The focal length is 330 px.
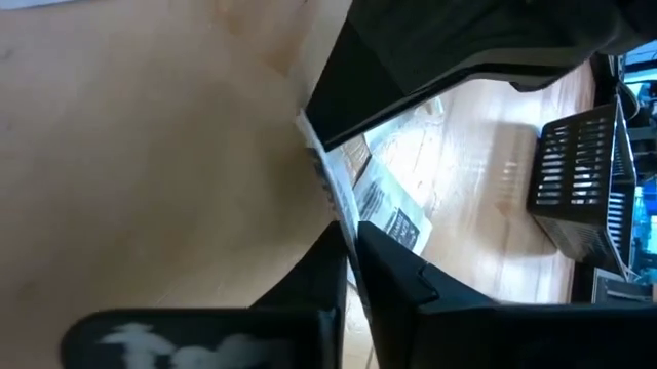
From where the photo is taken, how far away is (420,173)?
0.167 meters

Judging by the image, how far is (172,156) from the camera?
8.7 cm

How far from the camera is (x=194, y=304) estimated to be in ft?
0.298

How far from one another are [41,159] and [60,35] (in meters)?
0.027

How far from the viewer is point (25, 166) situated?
6.7 centimetres

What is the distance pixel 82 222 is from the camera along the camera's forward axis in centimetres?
7.3

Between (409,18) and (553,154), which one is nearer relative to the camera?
(409,18)

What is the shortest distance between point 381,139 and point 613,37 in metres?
0.089

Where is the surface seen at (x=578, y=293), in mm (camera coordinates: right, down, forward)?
(297, 132, 392)

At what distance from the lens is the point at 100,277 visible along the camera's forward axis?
76mm

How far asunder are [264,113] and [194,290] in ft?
0.183

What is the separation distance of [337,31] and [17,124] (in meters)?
0.100

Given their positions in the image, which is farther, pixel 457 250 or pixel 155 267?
pixel 457 250

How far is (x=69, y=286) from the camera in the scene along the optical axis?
0.237 feet

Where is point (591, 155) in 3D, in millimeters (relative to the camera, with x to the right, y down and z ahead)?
(202, -21, 253)

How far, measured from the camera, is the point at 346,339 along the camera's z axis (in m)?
0.132

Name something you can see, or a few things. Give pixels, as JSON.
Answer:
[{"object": "packet", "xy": [337, 205]}]
